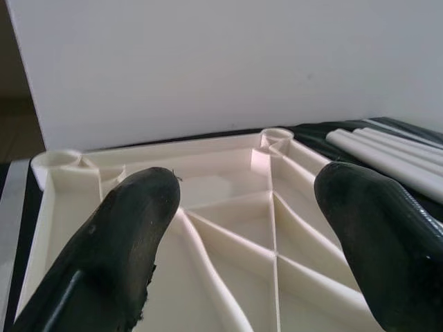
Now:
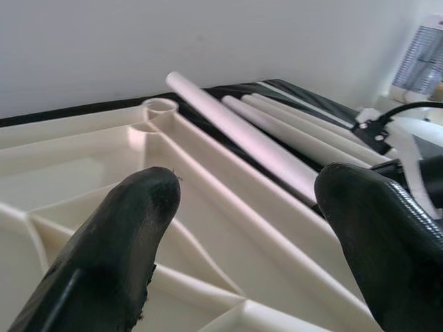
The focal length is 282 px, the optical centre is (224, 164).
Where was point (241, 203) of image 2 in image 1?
hidden
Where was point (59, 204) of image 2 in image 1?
[204, 207]
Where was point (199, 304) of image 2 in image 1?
[360, 314]
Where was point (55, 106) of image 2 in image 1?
[187, 132]
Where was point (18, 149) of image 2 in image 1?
[166, 161]
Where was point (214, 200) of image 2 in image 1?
hidden
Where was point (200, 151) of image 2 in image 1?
hidden
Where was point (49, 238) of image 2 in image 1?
[205, 231]
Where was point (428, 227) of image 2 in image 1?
on the gripper
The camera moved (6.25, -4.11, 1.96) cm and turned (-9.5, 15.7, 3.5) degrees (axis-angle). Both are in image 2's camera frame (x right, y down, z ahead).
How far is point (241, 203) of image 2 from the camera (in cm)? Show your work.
Match in image 1: hidden, so can't triangulate
Depth: about 32.9 cm
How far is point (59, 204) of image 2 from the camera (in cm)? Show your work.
Match in image 1: (204, 207)
Lens distortion: small
With the camera's turn undone = (204, 207) rotated by (9.5, -15.7, -3.5) degrees = (125, 164)
Parallax in x = 125 - 59 = 66 px
Pixels from centre = 125 - 224 = -99 px
Depth = (focal length * move right - pixels from centre * move ahead) / parallax = (282 * 6.25 - (-99) * 1.96) / 66 = (1762.5 - (-194.04)) / 66 = 1956.54 / 66 = 29.6 cm
